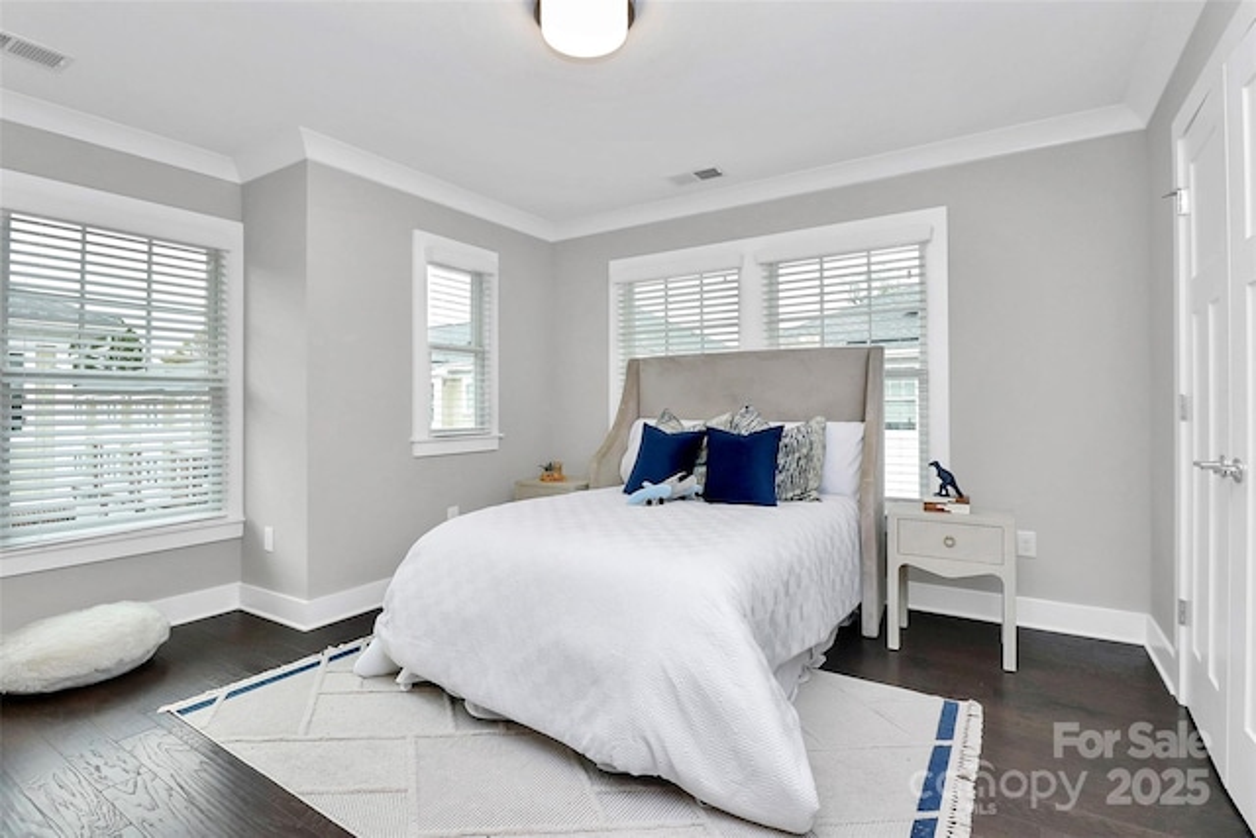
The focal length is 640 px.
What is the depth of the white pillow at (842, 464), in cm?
331.4
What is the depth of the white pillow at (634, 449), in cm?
391.0
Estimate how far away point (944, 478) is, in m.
3.066
